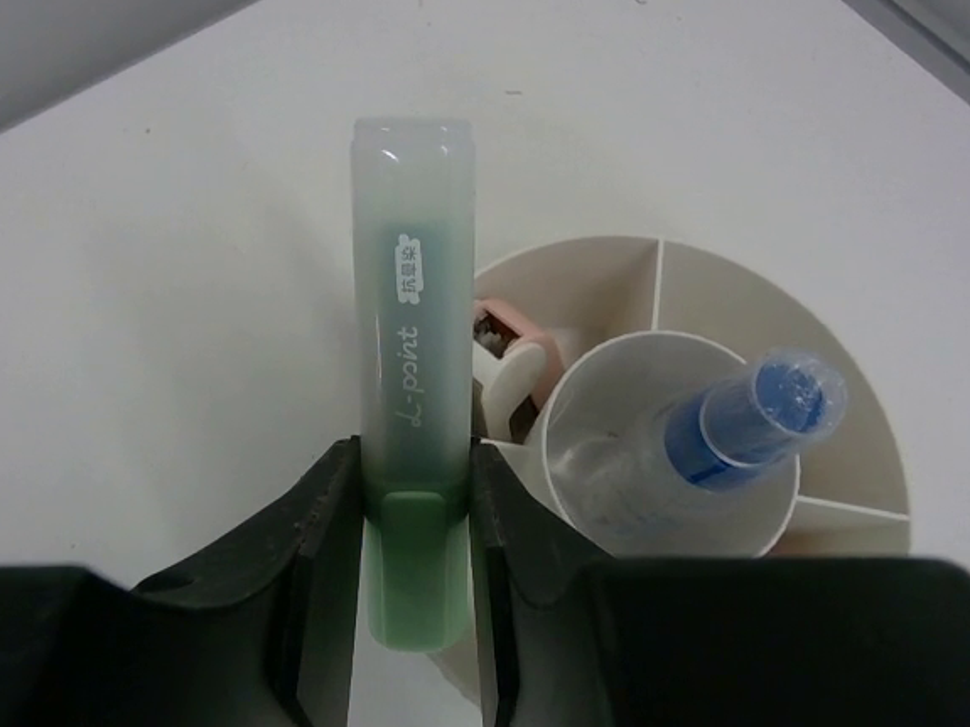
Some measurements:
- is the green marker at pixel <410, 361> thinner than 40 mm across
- yes
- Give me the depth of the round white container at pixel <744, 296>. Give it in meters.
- 0.206 m, roughly.
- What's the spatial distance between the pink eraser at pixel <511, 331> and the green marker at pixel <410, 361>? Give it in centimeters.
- About 7.7 cm apart.
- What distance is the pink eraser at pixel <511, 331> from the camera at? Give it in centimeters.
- 19.9 cm or so.
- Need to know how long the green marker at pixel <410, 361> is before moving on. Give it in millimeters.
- Somewhere around 111 mm.
